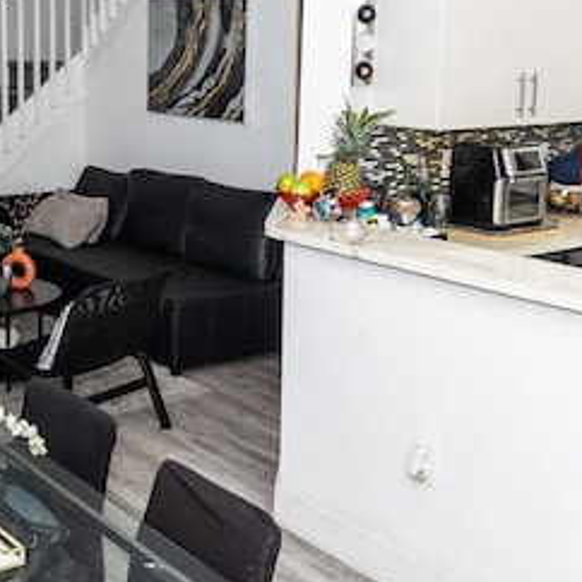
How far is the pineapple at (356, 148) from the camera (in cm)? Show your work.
Edges: (367, 107), (332, 192)
Actual size ≈ 33.1 cm
Size in the image = sqrt((367 - 332)^2 + (192 - 107)^2) = 92 px
Focal length ≈ 1050 px
Depth = focal length * actual size / size in the image = 1050 * 33.1 / 92 = 377.8 cm
